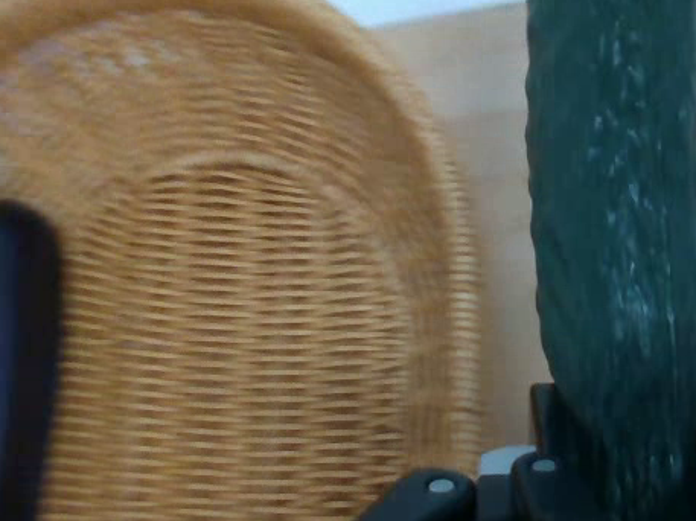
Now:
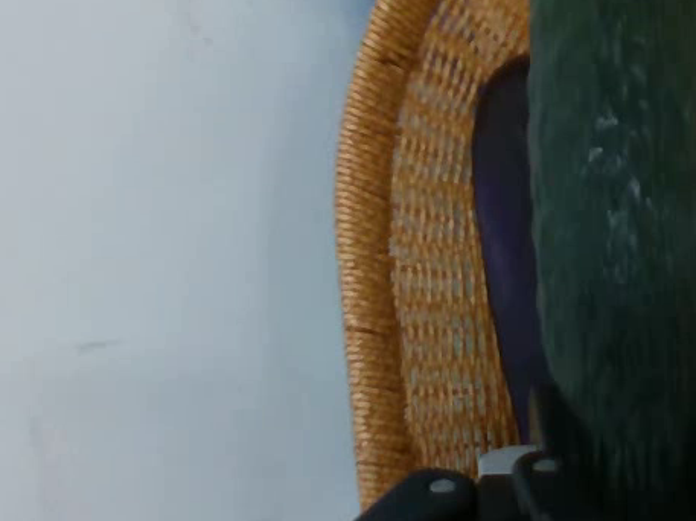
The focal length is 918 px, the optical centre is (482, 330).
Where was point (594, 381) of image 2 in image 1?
moved
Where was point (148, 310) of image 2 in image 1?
out of view
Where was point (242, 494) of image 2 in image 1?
out of view
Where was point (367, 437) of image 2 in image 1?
out of view
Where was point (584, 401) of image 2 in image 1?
moved
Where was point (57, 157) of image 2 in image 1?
out of view
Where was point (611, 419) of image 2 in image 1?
moved
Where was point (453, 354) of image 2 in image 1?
out of view
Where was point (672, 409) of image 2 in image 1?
moved
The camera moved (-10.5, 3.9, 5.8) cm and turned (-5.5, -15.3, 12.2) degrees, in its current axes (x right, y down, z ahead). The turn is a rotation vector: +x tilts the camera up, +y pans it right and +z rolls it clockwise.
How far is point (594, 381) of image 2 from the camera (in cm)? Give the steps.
Match in image 1: it moved, so can't triangulate
Estimated depth ≈ 17.0 cm
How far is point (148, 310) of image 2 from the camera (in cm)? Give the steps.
Match in image 1: out of view, so can't triangulate
Estimated depth ≈ 36.7 cm
